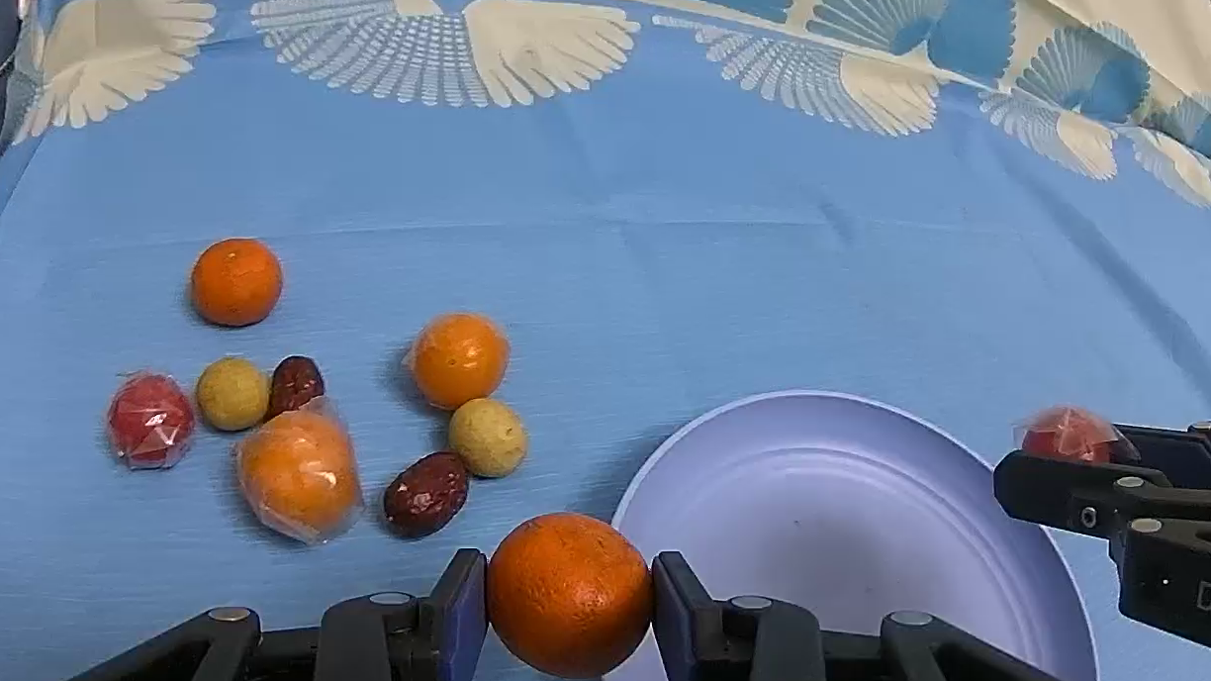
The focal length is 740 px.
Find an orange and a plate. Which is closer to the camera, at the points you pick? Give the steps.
Orange: at (568, 595), depth ≈ 13.5 cm
Plate: at (844, 509), depth ≈ 27.1 cm
Compare the depths: 13.5 < 27.1
Answer: orange
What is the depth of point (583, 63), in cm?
45.5
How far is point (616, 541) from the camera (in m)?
0.145
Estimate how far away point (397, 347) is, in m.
0.286
